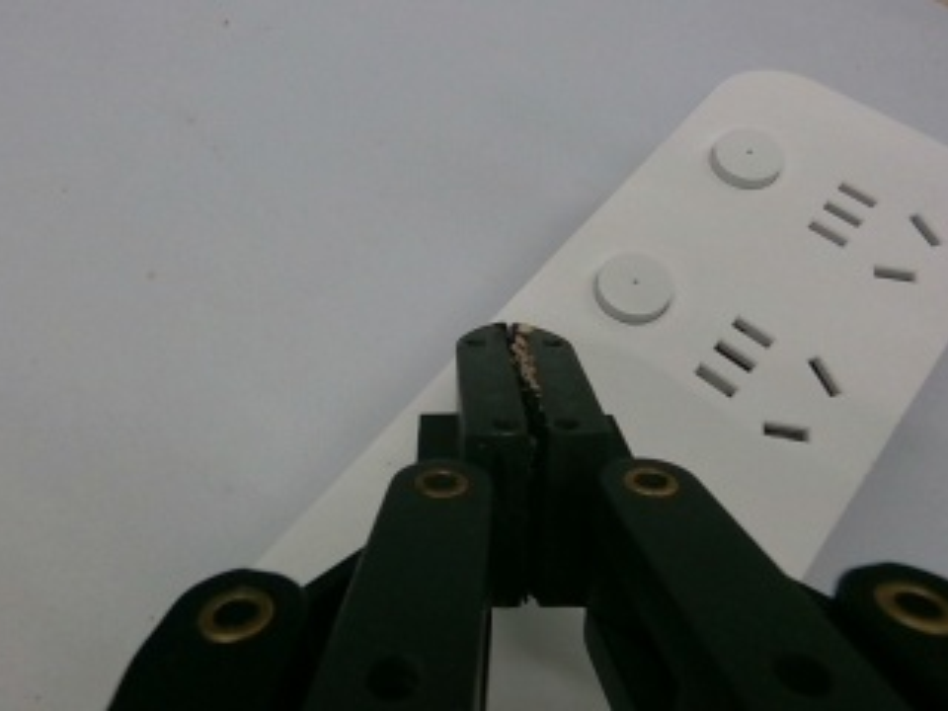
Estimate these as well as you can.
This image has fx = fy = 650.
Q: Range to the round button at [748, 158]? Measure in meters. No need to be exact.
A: 0.14 meters
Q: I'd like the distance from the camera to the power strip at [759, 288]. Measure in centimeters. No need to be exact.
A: 13 centimeters
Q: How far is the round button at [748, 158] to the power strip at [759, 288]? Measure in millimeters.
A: 32 millimeters
